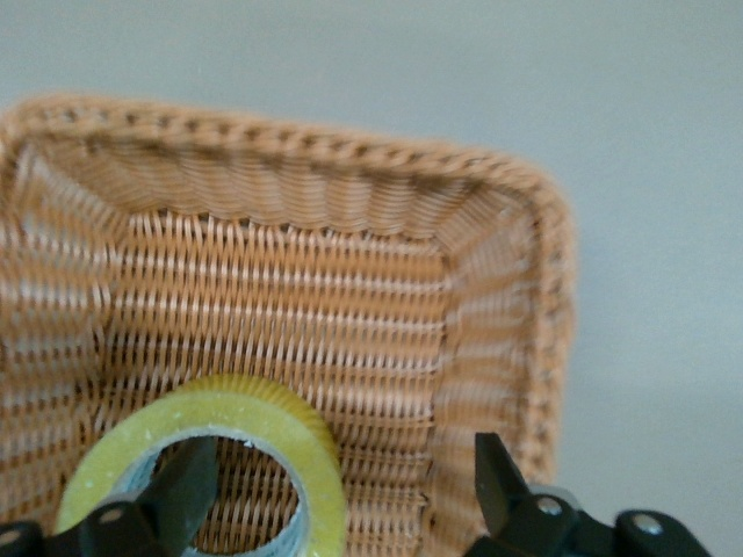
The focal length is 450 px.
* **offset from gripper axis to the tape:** left: 3.7 centimeters / up: 0.6 centimeters
